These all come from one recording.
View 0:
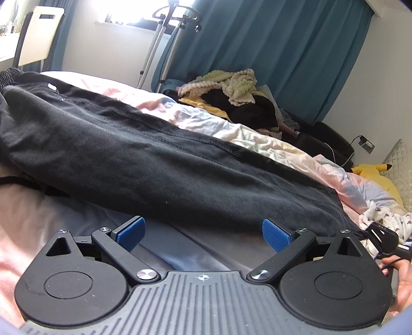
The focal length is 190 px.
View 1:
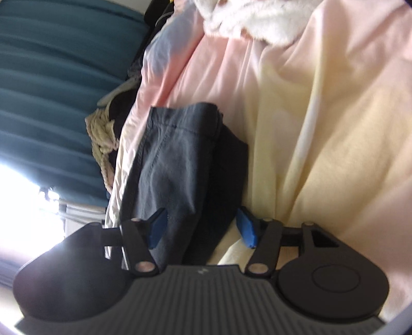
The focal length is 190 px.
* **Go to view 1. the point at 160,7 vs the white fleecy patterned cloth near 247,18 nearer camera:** The white fleecy patterned cloth near 247,18.
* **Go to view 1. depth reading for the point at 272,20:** 134 millimetres.
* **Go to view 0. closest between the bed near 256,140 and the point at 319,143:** The bed near 256,140.
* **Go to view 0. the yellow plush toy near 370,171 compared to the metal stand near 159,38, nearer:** The yellow plush toy.
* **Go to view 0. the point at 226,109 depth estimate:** 1204 millimetres.
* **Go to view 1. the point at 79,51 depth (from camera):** 1095 millimetres.
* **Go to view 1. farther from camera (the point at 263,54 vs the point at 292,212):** The point at 263,54.
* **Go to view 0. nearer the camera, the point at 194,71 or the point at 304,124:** The point at 194,71.
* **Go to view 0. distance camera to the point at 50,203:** 168 millimetres.
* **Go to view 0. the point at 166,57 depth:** 1092 millimetres.
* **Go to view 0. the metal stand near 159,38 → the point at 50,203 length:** 1244 millimetres.
